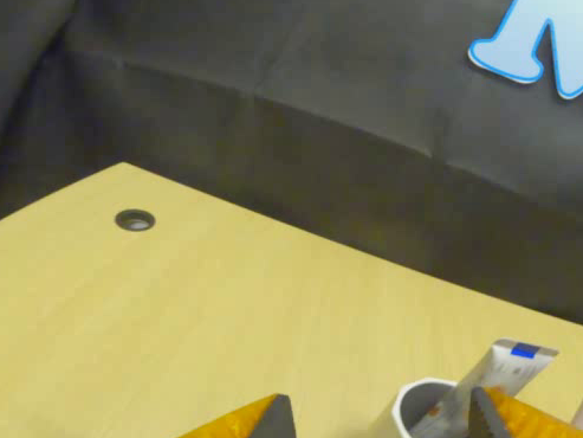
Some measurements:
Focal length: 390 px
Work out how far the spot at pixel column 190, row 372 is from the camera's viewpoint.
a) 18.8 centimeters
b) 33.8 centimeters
b) 33.8 centimeters
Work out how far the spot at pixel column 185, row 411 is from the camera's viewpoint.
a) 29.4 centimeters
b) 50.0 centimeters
a) 29.4 centimeters
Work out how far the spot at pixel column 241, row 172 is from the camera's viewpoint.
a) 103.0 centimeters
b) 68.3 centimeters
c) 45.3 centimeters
b) 68.3 centimeters
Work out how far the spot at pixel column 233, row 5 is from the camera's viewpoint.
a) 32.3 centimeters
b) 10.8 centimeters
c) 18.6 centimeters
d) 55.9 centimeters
d) 55.9 centimeters
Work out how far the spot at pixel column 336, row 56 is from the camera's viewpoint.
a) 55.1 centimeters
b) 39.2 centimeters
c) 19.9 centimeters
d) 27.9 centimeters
a) 55.1 centimeters
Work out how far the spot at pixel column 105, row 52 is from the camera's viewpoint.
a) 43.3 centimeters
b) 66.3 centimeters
b) 66.3 centimeters
